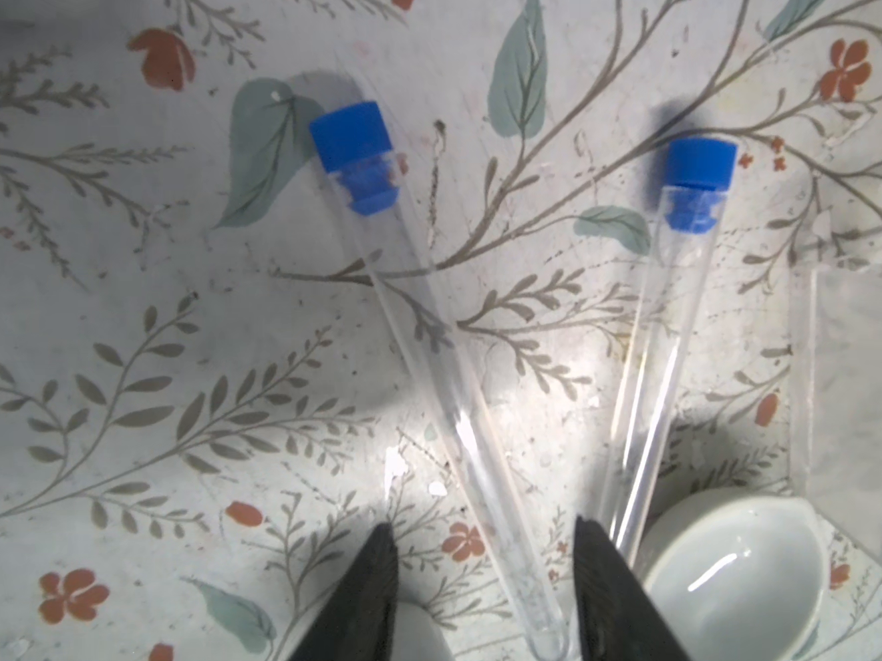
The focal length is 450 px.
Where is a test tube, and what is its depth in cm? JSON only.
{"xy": [361, 161], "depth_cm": 9.2}
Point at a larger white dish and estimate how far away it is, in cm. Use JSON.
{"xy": [731, 565], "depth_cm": 14.4}
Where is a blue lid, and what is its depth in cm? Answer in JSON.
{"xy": [699, 159], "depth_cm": 10.6}
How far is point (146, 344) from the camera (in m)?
0.11
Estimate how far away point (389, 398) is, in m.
0.12
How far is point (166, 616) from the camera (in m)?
0.12
